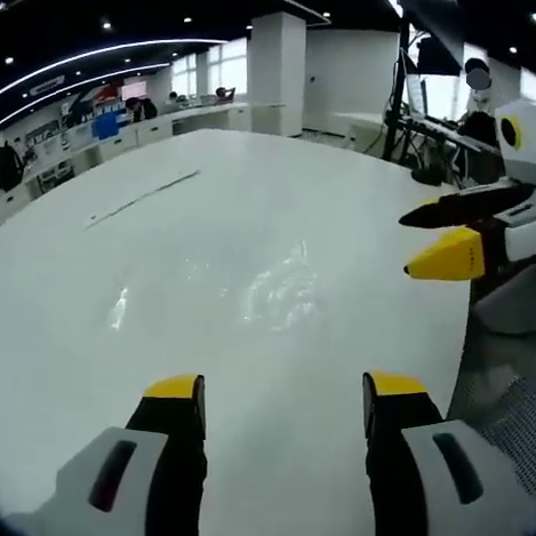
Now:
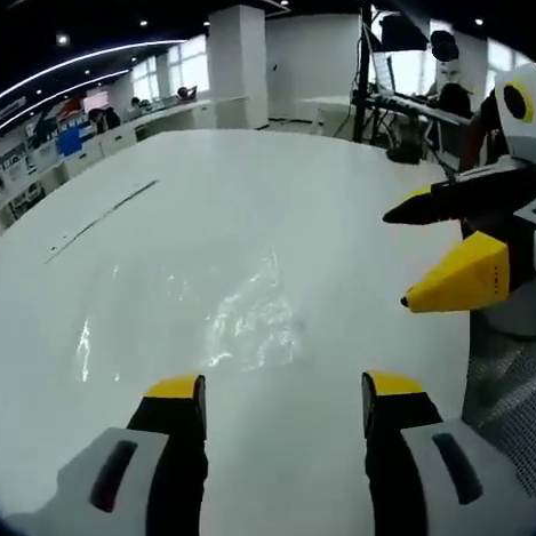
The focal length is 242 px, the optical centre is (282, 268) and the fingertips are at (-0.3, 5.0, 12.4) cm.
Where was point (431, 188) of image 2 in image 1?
[439, 199]
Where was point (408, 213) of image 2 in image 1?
[420, 218]
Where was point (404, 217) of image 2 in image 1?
[416, 222]
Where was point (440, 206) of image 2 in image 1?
[446, 214]
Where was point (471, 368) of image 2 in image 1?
[463, 363]
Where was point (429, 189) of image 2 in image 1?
[437, 200]
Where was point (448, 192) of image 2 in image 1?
[453, 203]
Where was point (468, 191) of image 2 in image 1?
[467, 203]
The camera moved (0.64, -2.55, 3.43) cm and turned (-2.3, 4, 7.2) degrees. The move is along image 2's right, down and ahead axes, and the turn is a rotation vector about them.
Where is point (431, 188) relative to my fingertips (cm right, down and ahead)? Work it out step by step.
Same point in image 1: (439, 199)
Lens distortion: too large to triangulate
Depth by eye ~ 15.6 cm
Right of the camera ~ 11.7 cm
Down from the camera ~ -6.3 cm
Offset = (right, down, depth) - fingertips = (11.7, -6.3, 15.6) - (-0.3, 5.0, 12.4) = (12.0, -11.3, 3.2) cm
Is that point where the fingertips would close? no
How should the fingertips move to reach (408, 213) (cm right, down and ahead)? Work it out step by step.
Same point in image 1: (420, 218)
Lens distortion: too large to triangulate
Depth by eye ~ 16.9 cm
Right of the camera ~ 10.0 cm
Down from the camera ~ -4.4 cm
Offset = (right, down, depth) - fingertips = (10.0, -4.4, 16.9) - (-0.3, 5.0, 12.4) = (10.3, -9.4, 4.5) cm
Is that point where the fingertips would close? no
